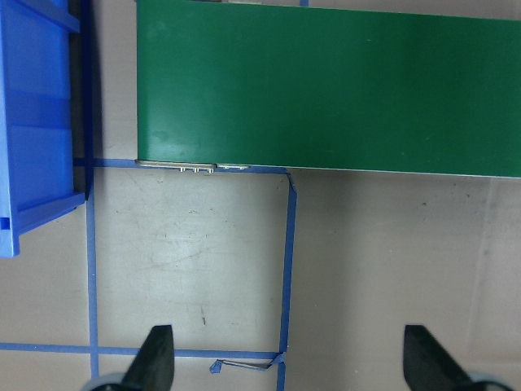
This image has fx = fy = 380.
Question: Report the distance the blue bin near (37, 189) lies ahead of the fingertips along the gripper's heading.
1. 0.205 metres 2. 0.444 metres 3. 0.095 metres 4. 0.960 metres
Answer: 1

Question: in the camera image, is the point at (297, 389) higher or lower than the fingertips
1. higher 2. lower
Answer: 2

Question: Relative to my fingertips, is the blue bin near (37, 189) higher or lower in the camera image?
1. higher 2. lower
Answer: 1

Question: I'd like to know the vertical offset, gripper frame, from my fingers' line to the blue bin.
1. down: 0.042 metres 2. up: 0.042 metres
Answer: 2

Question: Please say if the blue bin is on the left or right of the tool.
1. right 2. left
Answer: 2

